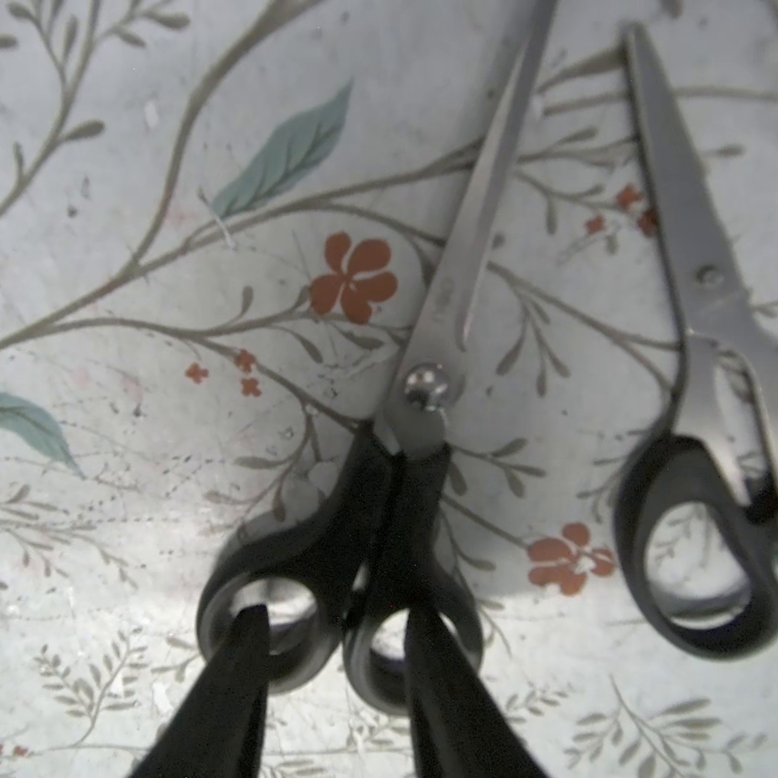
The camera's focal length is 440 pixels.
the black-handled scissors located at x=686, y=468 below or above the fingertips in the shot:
above
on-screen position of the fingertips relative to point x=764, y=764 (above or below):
above
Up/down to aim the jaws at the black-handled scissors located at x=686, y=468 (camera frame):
up
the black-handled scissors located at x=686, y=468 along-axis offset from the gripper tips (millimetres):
7
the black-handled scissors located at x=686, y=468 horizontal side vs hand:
right
